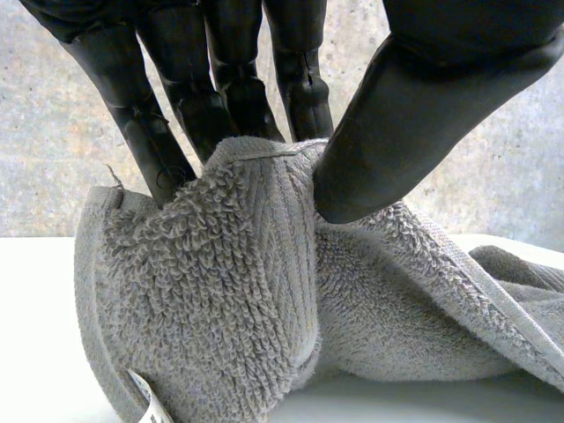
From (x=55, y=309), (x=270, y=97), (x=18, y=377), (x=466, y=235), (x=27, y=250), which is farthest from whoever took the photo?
(x=466, y=235)

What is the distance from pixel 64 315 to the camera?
0.321 meters

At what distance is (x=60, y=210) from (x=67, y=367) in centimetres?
35.1

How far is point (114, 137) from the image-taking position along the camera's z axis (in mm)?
544

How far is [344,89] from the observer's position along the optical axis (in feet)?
2.247

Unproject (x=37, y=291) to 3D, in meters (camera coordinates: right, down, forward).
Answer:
(-0.255, 0.080, 0.356)

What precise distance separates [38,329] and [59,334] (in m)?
0.020

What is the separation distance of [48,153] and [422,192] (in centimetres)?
74.5

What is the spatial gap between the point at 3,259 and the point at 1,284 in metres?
0.087

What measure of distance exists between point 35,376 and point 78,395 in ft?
0.119

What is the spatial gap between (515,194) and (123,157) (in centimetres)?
98.4

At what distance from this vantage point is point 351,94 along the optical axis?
2.274 feet

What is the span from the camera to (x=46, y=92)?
49.9 cm

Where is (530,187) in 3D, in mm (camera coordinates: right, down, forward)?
(700, -77, 971)

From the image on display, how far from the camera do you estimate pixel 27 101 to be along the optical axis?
0.492m

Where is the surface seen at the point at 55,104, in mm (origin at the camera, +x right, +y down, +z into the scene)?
(-335, -163, 506)

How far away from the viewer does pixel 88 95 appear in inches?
20.47

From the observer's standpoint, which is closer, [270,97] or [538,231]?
[270,97]

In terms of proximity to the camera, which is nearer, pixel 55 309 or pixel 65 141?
pixel 55 309

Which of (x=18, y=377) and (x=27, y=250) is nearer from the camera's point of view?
(x=18, y=377)

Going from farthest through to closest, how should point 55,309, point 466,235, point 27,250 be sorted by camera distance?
1. point 466,235
2. point 27,250
3. point 55,309

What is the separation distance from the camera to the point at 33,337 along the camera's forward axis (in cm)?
28.2

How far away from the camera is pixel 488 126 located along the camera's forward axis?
0.860 metres
